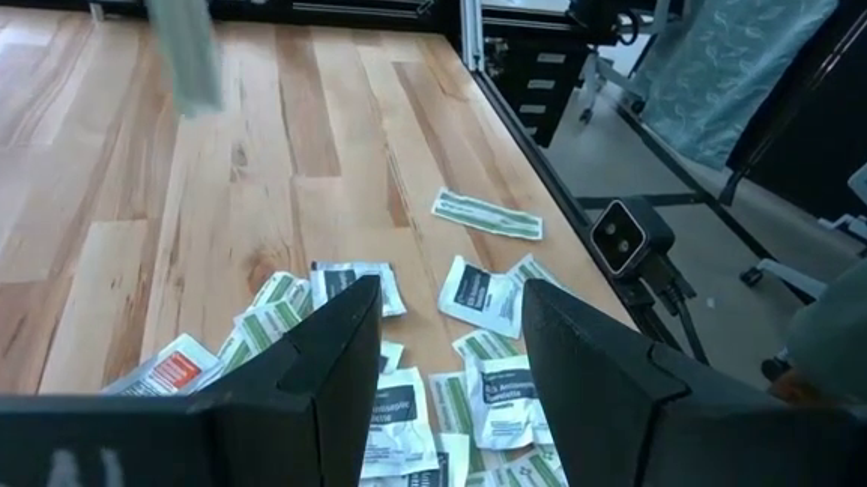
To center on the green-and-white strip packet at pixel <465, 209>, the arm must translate right.
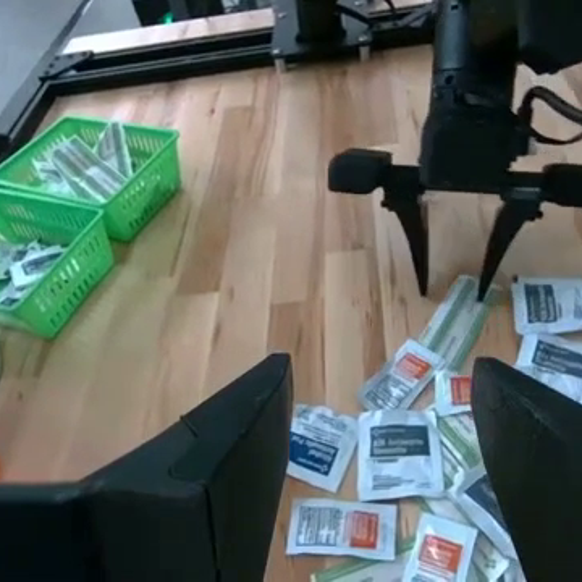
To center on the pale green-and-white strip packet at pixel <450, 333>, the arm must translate right.
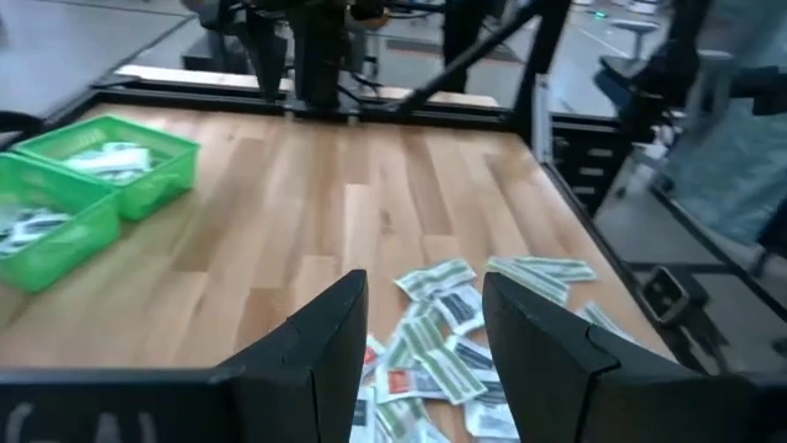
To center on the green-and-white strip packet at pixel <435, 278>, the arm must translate right.
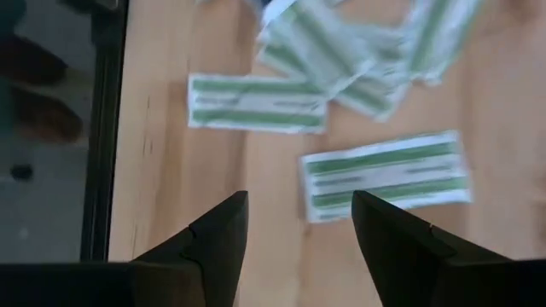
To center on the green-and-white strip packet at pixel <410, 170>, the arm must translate right.
